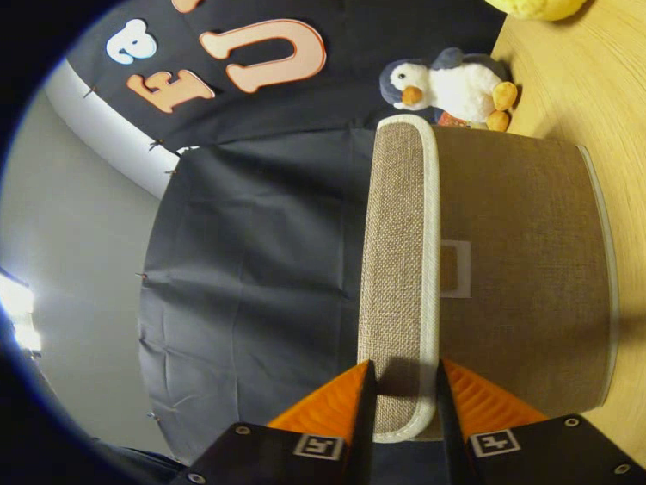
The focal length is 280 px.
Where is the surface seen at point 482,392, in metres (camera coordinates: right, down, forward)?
(0.062, 0.075, 0.090)

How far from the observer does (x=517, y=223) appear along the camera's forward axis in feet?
0.50

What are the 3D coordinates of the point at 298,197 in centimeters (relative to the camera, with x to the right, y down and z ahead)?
(-8.8, -17.5, 97.2)

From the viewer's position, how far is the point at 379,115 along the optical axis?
82.3 centimetres

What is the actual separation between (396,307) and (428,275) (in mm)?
25

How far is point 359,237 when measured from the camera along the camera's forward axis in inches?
34.37

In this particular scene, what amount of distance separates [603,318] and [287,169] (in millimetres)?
1030

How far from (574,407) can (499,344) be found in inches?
3.59

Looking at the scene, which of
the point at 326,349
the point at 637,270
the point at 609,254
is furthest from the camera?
the point at 326,349

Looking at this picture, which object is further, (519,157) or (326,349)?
(326,349)

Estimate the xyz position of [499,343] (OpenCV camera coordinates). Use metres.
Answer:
(0.102, 0.072, 0.135)

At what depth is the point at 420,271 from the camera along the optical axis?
0.14 meters

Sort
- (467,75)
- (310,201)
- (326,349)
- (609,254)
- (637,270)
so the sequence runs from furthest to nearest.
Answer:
(310,201) → (326,349) → (467,75) → (609,254) → (637,270)

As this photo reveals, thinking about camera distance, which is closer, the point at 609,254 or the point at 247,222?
the point at 609,254

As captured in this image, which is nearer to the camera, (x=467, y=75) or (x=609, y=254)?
(x=609, y=254)

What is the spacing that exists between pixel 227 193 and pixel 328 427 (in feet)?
3.65

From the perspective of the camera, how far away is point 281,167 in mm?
1027

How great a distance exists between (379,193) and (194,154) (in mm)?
1303

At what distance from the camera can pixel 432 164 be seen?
147 mm

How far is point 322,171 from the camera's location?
3.187 ft

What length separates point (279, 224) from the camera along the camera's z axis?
0.97 metres

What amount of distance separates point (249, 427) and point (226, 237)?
1012 millimetres

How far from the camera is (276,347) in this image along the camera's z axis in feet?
2.83
